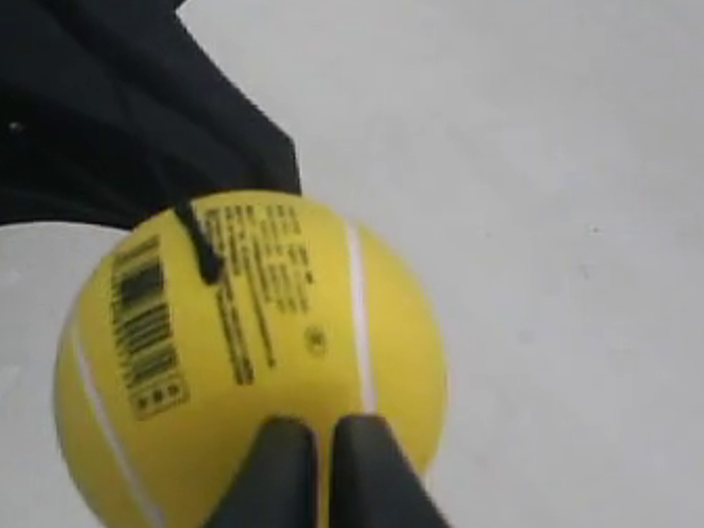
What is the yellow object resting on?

A pale grey surface

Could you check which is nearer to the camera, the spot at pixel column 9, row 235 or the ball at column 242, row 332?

The ball at column 242, row 332

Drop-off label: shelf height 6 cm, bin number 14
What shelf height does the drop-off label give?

6 cm

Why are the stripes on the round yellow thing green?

The stripes on it are actually white, not green.

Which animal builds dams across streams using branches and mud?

Beavers build dams from branches and mud.

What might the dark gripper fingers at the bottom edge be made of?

Probably plastic or rubber

